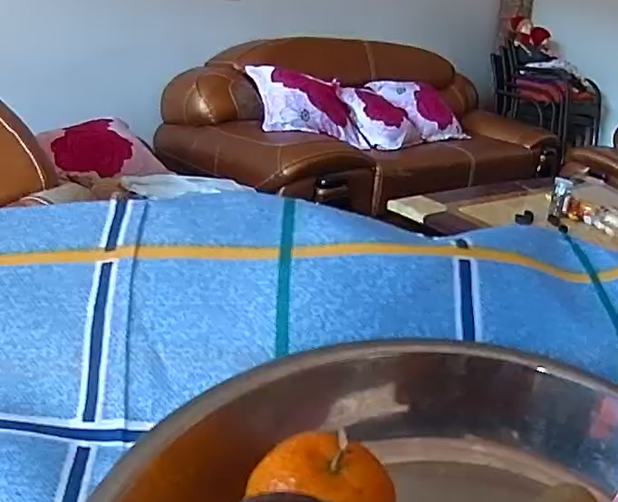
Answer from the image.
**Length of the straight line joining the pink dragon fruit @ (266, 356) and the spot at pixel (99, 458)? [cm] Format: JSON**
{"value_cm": null}

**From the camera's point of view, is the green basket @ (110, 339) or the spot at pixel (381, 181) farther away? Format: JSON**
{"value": null}

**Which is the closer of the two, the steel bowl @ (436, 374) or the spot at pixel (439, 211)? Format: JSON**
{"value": "steel bowl @ (436, 374)"}

